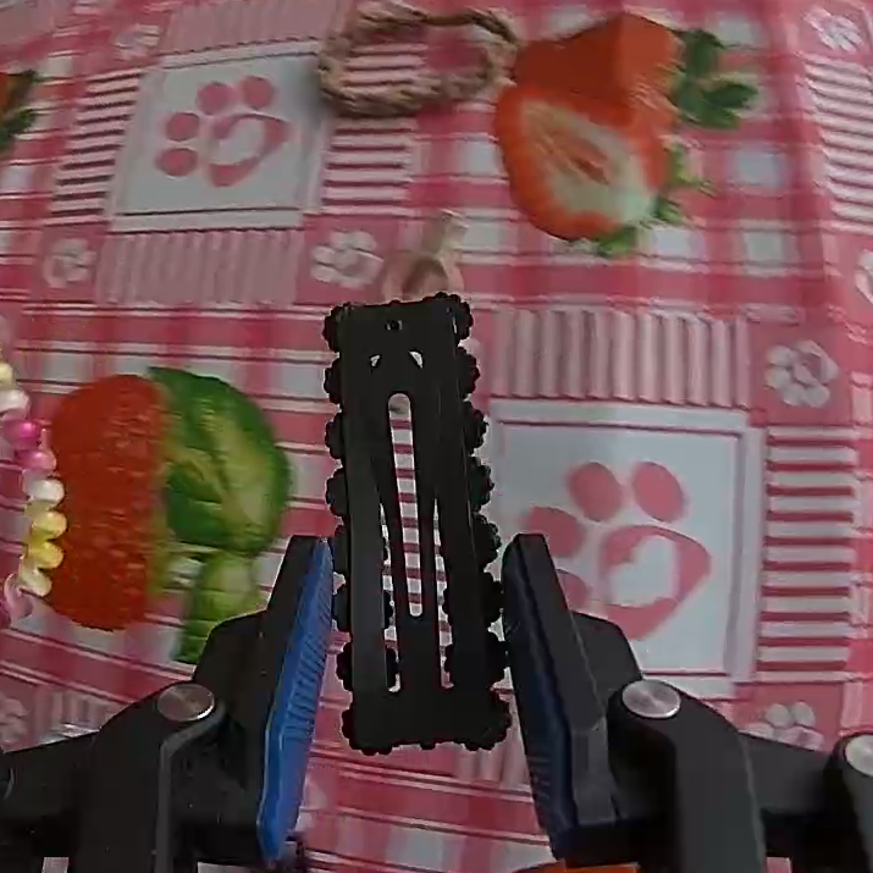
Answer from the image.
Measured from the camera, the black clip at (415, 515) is 13.2 cm away.
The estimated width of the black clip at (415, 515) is 2.6 cm.
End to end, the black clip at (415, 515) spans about 7.9 cm.
